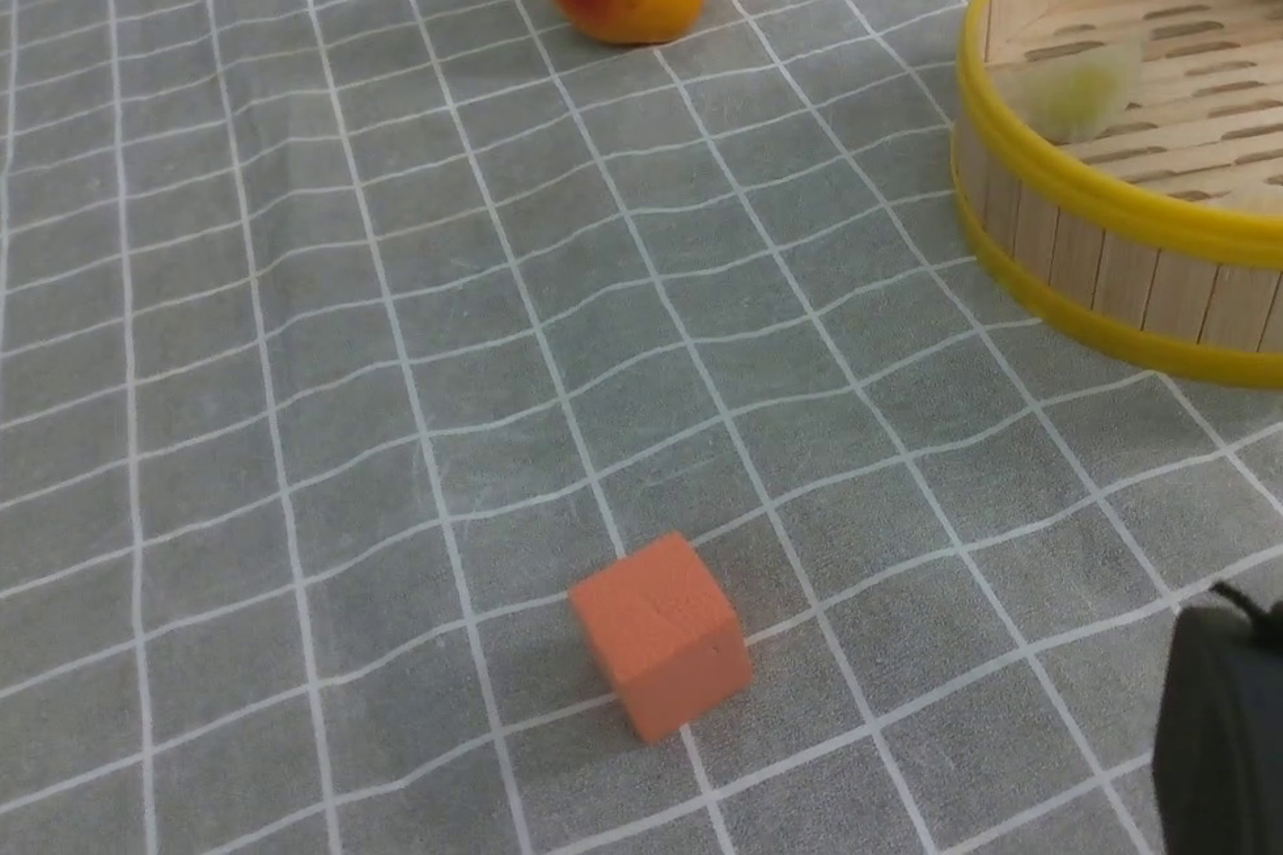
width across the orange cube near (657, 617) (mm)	38
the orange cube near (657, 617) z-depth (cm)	31
